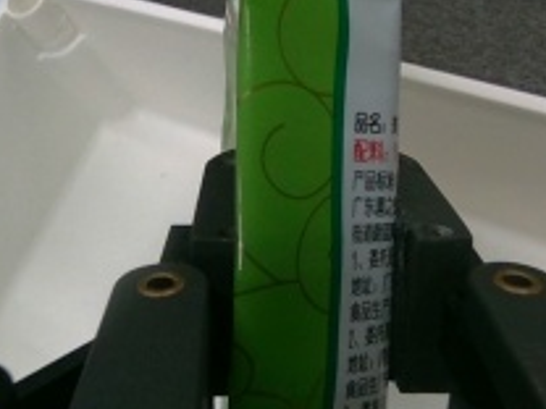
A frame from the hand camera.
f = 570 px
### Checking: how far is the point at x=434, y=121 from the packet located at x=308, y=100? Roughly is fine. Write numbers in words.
One hundred twelve millimetres

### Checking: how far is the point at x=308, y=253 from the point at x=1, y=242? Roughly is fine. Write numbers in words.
Two hundred fourteen millimetres

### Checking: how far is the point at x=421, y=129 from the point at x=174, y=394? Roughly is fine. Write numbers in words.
One hundred forty-eight millimetres

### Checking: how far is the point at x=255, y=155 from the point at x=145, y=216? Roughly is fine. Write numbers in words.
One hundred ninety-four millimetres

